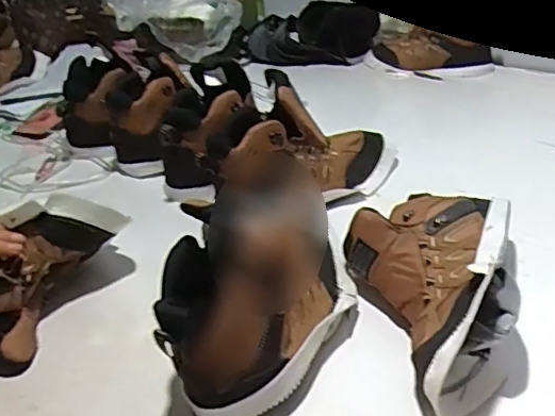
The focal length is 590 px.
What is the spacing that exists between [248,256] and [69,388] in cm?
22.5

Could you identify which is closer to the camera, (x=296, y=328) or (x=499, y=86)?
(x=296, y=328)

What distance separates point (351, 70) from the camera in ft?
4.54

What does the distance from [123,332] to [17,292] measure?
4.67 inches

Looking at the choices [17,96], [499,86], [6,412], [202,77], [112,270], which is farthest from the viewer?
[17,96]

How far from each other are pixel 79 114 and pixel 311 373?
681mm

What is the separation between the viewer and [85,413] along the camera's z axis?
1.788ft

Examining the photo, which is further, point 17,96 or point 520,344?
point 17,96

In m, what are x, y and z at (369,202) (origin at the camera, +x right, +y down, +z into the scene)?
(0.128, -0.007, 0.828)

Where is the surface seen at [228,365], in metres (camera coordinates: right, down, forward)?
(-0.040, 0.130, 0.492)

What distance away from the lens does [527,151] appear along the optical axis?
3.104 ft

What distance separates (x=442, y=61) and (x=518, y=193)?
0.53m

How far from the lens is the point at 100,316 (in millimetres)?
650

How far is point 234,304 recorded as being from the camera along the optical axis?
49.6cm

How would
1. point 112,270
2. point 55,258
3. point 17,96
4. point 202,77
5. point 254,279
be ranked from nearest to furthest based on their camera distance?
point 254,279 < point 55,258 < point 112,270 < point 202,77 < point 17,96

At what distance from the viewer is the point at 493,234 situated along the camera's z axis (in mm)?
599

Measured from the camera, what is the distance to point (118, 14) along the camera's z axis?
4.356 feet

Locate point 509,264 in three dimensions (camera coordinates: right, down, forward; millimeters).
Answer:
(266, 65, 675)

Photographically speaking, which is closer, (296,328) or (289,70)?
(296,328)

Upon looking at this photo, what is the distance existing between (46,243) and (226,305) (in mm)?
269

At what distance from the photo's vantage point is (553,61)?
1243 millimetres

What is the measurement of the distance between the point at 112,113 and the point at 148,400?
0.52 meters

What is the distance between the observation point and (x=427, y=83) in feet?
4.12
